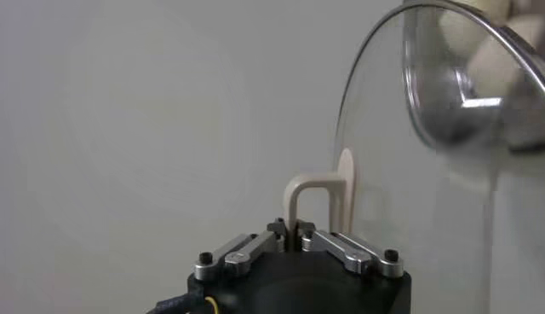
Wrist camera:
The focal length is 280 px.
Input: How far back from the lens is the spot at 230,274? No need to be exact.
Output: ~0.16 meters
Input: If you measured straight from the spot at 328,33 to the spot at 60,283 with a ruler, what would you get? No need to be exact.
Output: ~0.88 meters
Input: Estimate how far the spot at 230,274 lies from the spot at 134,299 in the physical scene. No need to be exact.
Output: ~0.68 meters
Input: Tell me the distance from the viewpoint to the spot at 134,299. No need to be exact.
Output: ~0.69 meters
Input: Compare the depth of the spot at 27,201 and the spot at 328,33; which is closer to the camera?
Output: the spot at 328,33
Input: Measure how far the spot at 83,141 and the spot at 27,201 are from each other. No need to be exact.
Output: ~0.23 meters
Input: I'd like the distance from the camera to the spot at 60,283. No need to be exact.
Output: ~0.70 meters
